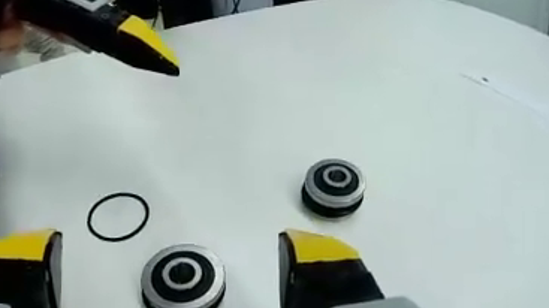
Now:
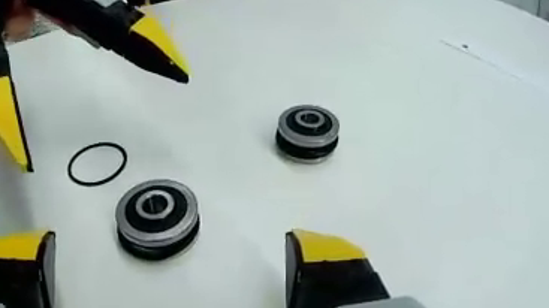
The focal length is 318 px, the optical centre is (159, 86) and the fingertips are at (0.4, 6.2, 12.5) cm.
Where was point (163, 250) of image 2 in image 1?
out of view
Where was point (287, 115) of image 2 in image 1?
[314, 171]
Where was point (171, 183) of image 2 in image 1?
[197, 248]
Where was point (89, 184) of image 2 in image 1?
[109, 239]
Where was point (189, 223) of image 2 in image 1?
[216, 292]
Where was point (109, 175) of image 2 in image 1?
[131, 231]
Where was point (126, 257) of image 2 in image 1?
out of view
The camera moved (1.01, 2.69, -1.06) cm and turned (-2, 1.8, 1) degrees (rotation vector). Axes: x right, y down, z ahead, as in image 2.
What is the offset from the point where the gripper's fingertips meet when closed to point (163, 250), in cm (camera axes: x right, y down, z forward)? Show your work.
In image 1: out of view, so can't triangulate
Estimated depth: about 13.4 cm
Right of the camera: about 0.2 cm
Down from the camera: about 7.6 cm
Offset = (right, down, depth) - fingertips = (0.2, 7.6, 13.4) - (0.4, 6.2, 12.5) = (-0.2, 1.4, 0.9) cm
Would the fingertips close on that exact spot? maybe
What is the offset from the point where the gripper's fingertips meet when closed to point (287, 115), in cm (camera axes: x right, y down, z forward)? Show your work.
In image 1: (314, 171)
Lens distortion: too large to triangulate
Estimated depth: about 19.7 cm
Right of the camera: about 8.5 cm
Down from the camera: about 1.9 cm
Offset = (right, down, depth) - fingertips = (8.5, 1.9, 19.7) - (0.4, 6.2, 12.5) = (8.1, -4.3, 7.2) cm
Would the fingertips close on that exact spot? no
